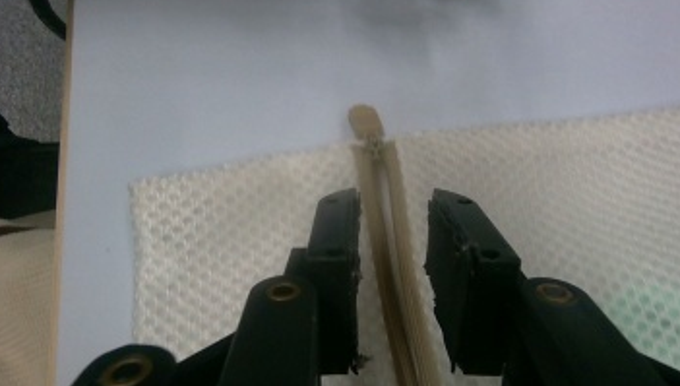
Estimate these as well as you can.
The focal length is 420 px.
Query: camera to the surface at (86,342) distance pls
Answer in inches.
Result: 5.0 inches.
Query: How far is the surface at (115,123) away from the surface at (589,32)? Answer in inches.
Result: 7.7 inches.
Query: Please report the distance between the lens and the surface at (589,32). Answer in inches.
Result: 7.0 inches.
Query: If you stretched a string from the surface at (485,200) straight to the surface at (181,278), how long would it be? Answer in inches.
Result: 4.1 inches.
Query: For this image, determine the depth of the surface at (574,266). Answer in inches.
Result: 5.4 inches.
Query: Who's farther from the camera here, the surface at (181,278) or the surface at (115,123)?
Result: The surface at (115,123).
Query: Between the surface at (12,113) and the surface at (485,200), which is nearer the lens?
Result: The surface at (485,200).
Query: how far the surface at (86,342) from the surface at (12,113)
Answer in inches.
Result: 38.6 inches.
